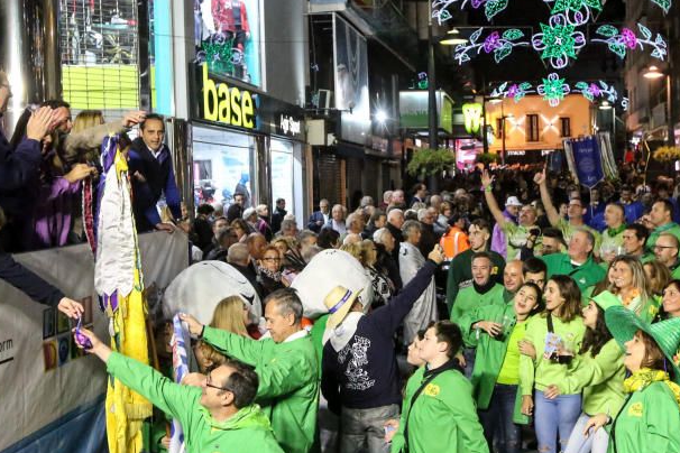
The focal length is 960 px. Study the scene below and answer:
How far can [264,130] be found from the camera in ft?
65.8

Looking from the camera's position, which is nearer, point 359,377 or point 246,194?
point 359,377

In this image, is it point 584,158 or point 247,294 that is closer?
point 247,294

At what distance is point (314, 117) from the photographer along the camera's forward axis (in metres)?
24.4

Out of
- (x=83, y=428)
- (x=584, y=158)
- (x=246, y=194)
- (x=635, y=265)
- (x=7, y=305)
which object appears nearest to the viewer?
(x=7, y=305)

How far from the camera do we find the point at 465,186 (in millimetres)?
36388

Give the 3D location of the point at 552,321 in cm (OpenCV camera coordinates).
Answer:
(157, 70, 701)

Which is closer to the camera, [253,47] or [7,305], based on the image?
[7,305]

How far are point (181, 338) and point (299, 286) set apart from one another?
6.80 feet

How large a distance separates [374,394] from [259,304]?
3.97 feet

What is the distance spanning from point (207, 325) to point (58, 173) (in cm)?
141

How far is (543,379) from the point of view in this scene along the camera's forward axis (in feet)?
22.5

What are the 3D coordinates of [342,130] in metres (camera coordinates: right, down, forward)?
(0.08, -2.73, 27.26)

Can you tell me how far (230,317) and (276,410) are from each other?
0.64 metres

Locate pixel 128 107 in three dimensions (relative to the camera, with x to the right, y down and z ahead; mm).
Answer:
(-3102, -1762, 14305)

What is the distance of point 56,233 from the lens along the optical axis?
248 inches

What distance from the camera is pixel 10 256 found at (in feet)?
16.4

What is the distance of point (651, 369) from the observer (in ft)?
16.5

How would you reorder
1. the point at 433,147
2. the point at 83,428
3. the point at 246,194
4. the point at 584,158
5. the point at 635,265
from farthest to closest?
1. the point at 433,147
2. the point at 584,158
3. the point at 246,194
4. the point at 635,265
5. the point at 83,428

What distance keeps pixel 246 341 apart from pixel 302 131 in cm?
1792

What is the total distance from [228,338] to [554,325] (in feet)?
8.35

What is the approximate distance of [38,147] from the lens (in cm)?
525

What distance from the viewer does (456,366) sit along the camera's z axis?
19.0 ft
